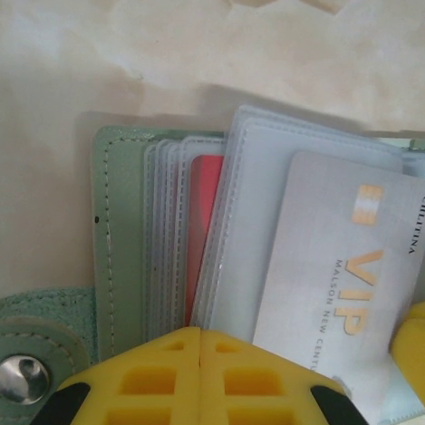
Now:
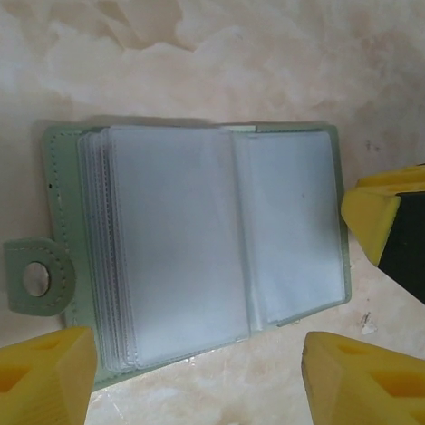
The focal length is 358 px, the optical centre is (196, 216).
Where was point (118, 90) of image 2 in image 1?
[214, 70]
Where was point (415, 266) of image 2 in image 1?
out of view
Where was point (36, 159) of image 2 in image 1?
[82, 174]
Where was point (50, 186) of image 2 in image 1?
[96, 219]
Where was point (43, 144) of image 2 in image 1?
[93, 153]
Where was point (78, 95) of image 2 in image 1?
[153, 76]
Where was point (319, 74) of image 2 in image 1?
out of view
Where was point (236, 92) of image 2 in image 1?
[388, 83]
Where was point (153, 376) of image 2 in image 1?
out of view
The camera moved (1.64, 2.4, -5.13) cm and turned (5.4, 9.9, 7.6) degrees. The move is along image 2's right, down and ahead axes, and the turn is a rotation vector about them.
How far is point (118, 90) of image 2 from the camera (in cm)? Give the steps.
Match in image 1: (214, 70)
Lens distortion: small
Corrected for the turn = (214, 70) rotated by (-5.4, -9.9, -7.6) degrees = (136, 110)
Parallax in y = 110 − 90 = 20 px
Pixels from centre = 110 − 216 = -106 px
Depth = (focal length × move down − pixels from centre × move ahead) / parallax = (358 × 2.4 − (-106) × (-5.13)) / 20 = (859.2 − 543.78) / 20 = 315.42 / 20 = 15.8 cm
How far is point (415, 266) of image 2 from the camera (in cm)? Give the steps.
Match in image 1: out of view, so can't triangulate
Depth ≈ 15.5 cm
